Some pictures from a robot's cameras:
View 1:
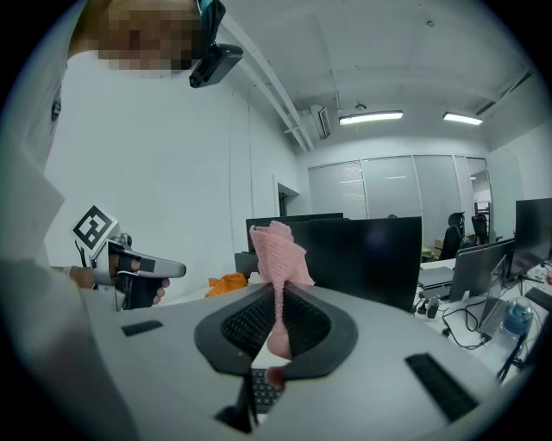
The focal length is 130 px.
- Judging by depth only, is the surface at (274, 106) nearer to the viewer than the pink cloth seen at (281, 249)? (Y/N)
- N
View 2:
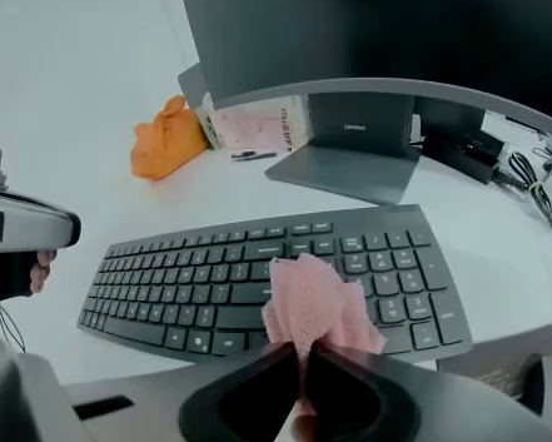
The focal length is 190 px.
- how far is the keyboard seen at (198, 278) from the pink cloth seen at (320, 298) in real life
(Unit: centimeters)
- roughly 11.8 centimetres
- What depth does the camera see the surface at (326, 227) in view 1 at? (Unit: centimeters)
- roughly 38.5 centimetres
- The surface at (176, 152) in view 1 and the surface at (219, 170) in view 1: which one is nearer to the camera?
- the surface at (176, 152) in view 1
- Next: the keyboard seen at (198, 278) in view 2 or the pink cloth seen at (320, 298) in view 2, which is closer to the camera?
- the pink cloth
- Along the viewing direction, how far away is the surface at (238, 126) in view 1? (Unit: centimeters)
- roughly 124.7 centimetres
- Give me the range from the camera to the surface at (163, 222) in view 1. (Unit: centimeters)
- roughly 62.9 centimetres
